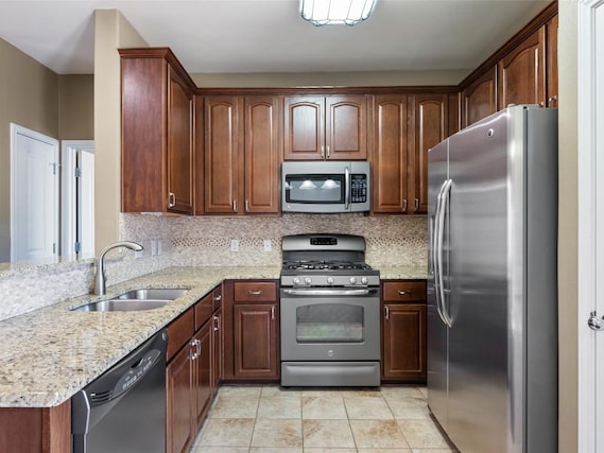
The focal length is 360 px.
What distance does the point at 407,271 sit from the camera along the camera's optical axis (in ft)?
10.0

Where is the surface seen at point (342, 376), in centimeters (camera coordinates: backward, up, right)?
(-279, -114, 30)

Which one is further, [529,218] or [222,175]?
[222,175]

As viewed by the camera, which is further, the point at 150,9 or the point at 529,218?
the point at 150,9

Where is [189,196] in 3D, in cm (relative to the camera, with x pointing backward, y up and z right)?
(-293, 24, -92)

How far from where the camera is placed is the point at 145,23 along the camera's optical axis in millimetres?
2536

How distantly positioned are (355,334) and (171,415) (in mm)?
1576

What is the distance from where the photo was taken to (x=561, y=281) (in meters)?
1.48

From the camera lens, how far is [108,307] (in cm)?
191

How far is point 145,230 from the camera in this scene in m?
2.79

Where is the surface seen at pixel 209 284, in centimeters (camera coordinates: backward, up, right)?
(-233, -38, -60)

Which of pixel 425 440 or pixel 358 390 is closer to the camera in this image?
pixel 425 440

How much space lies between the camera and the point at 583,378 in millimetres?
1370

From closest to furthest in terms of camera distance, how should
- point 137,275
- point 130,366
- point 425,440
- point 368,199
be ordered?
point 130,366 → point 425,440 → point 137,275 → point 368,199

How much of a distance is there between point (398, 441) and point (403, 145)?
85.9 inches

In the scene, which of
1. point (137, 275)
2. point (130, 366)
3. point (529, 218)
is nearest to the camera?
point (130, 366)

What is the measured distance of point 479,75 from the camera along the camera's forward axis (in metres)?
2.75

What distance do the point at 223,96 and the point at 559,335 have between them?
9.13ft

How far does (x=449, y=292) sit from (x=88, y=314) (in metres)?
1.78

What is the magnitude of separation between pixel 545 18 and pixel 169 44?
250 cm

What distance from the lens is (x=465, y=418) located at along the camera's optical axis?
6.17ft

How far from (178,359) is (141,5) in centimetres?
220

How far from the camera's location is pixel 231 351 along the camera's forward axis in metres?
2.79
